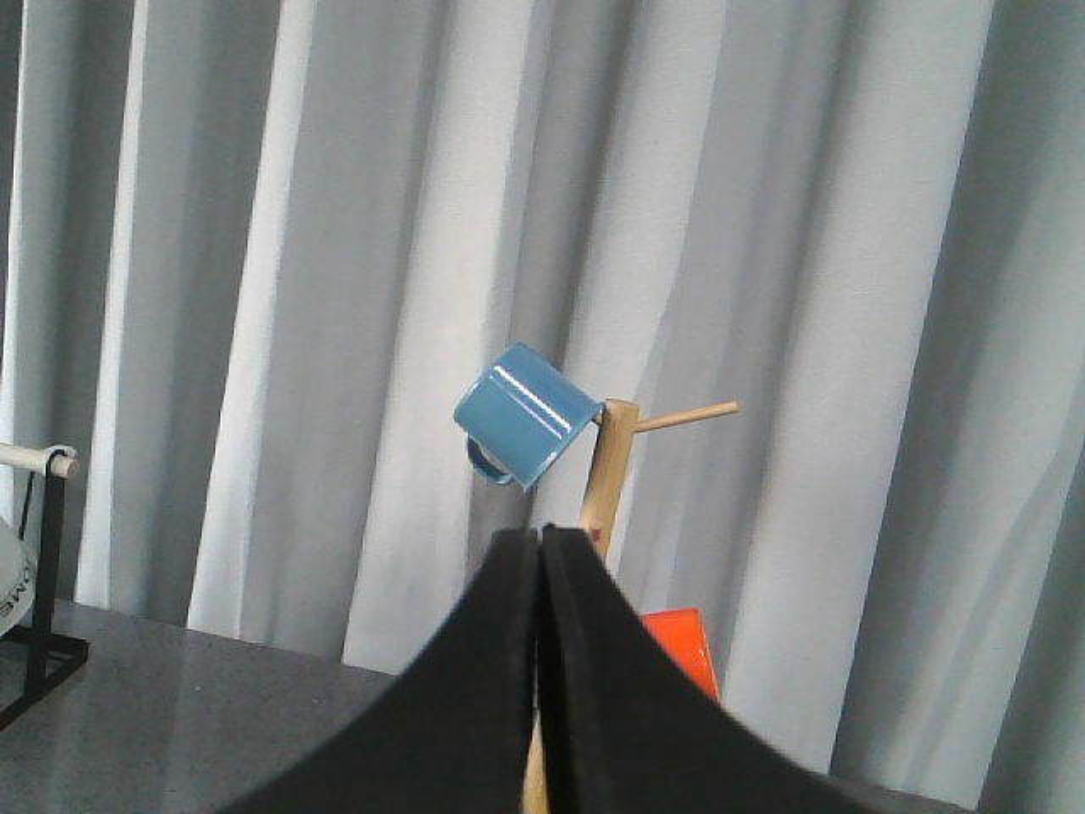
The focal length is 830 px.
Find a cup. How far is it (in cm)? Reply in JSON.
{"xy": [521, 414], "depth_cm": 48.9}
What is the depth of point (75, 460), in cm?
55.6
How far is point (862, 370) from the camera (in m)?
0.611
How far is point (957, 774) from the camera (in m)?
0.671
